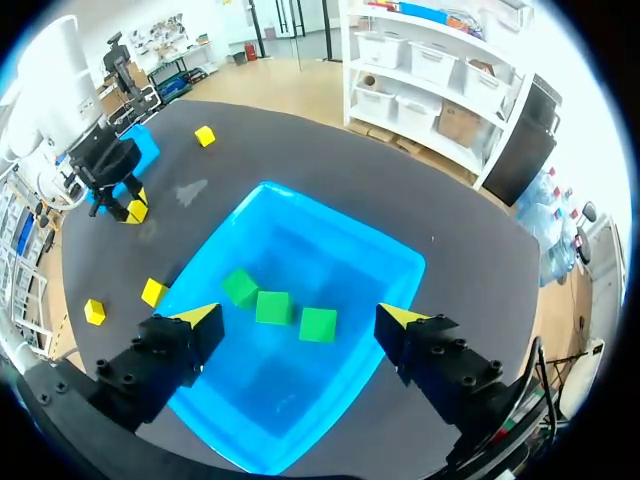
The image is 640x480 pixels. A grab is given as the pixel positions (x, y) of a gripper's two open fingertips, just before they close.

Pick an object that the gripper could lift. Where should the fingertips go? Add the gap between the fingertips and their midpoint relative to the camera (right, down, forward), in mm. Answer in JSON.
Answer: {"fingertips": [[263, 341], [294, 280]], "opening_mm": 70, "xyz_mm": [-28, 77, 198]}

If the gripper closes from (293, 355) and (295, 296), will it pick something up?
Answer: No

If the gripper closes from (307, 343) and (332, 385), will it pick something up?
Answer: No

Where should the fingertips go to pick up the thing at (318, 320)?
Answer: [[317, 356], [320, 297]]

